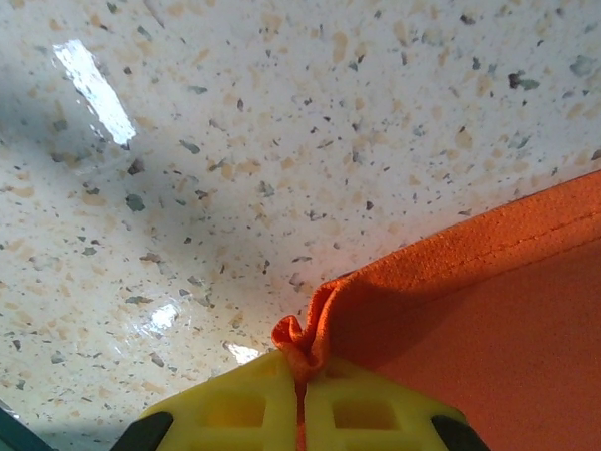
1. Is the gap between the camera and the point at 263,85 smaller than 0.1 metres?
yes
2. Please report the distance between the lens and the point at 132,22. I need it in m.
approx. 0.062 metres
3. From the camera, how far is the point at 41,378, in m?
approx. 0.092 metres
